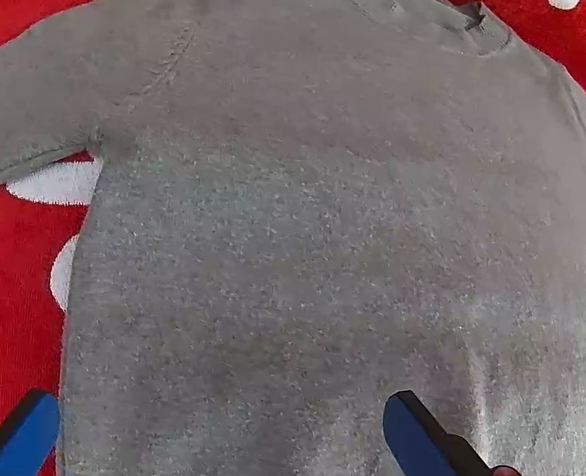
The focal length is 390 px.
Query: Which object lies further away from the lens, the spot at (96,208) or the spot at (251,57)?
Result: spot at (251,57)
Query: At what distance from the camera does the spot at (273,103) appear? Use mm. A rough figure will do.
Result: 204
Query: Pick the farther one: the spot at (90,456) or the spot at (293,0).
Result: spot at (293,0)
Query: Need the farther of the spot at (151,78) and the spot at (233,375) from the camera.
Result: spot at (151,78)
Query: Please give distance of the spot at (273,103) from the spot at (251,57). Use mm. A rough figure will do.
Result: 39
